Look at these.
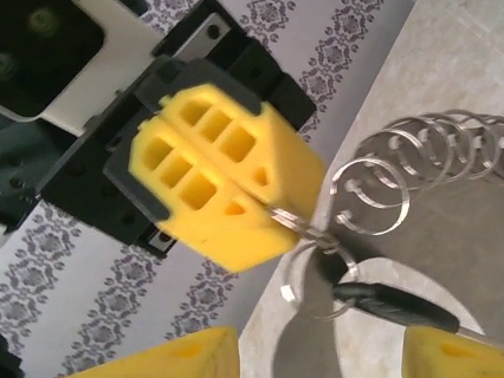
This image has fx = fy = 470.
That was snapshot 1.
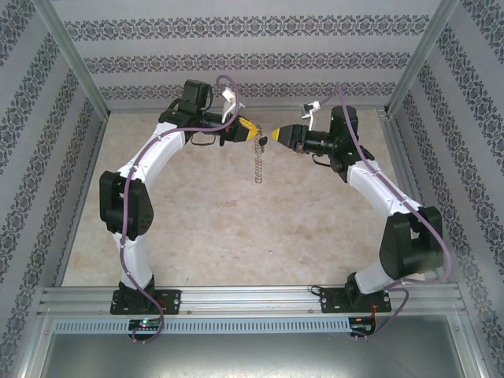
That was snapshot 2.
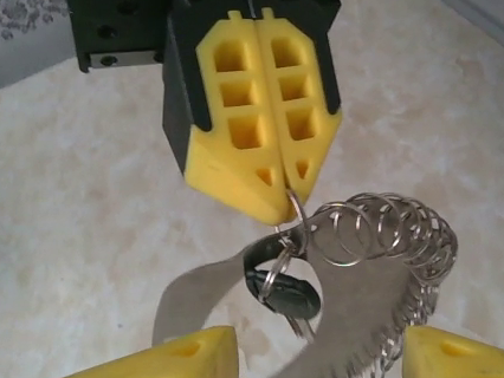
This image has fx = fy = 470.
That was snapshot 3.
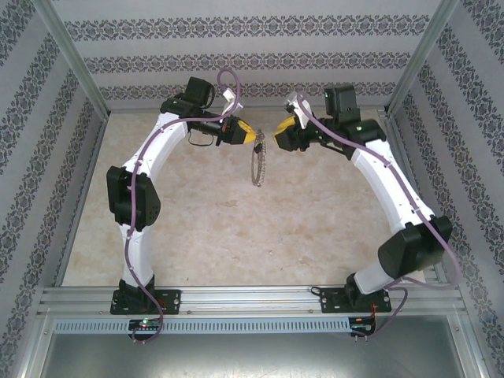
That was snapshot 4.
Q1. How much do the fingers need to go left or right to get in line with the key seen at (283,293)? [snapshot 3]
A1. left by 1.2 centimeters

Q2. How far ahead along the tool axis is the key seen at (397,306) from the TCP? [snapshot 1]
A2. 2.8 centimeters

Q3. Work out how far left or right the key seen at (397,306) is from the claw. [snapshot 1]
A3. right by 2.0 centimeters

